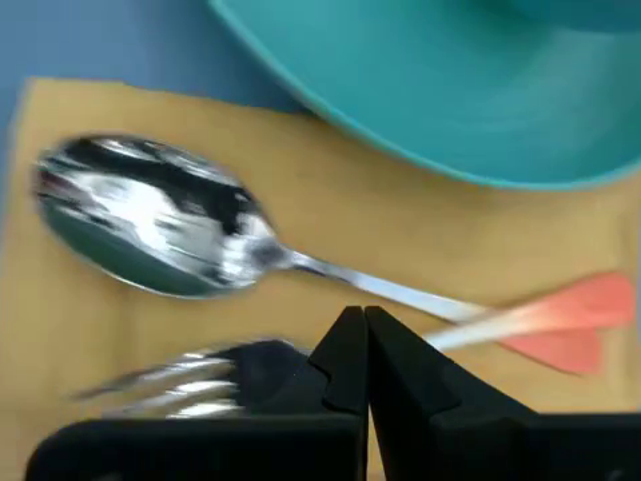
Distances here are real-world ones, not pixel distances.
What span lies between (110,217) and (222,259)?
31mm

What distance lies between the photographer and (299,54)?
14.2cm

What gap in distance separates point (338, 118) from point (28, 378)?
103 millimetres

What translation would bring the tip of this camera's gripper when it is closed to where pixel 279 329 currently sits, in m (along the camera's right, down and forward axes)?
(-0.022, 0.007, 0.022)

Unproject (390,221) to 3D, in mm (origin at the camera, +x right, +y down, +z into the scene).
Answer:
(24, -7, 148)

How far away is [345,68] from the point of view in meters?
0.15

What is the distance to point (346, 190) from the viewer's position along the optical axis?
144mm

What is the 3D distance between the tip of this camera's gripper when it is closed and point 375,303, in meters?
0.04

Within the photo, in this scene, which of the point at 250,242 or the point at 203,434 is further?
the point at 250,242

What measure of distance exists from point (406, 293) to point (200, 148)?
0.266 feet

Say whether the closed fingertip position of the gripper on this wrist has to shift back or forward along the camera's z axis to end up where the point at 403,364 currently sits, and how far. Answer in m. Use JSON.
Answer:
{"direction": "back", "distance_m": 0.035}

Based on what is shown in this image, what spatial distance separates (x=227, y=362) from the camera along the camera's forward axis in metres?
0.12

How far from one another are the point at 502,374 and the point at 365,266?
0.07 m

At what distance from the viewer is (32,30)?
0.13 m

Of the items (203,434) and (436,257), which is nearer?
(203,434)

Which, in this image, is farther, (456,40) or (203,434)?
(456,40)

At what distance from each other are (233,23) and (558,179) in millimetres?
111

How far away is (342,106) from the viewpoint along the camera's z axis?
0.473 ft

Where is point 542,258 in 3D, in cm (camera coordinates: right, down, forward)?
(8.6, 0.7, 16.6)

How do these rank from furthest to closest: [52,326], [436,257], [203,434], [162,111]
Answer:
1. [436,257]
2. [162,111]
3. [52,326]
4. [203,434]

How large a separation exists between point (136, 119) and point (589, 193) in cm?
17.4

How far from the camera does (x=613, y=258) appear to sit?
176 mm

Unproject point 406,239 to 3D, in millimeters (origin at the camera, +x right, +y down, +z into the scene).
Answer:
(30, 0, 149)

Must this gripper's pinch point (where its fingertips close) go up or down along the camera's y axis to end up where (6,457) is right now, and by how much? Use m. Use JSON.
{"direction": "down", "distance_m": 0.031}

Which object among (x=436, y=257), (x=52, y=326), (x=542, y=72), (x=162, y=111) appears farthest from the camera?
(x=542, y=72)

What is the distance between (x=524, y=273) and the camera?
163 millimetres

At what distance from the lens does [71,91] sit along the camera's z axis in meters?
0.12
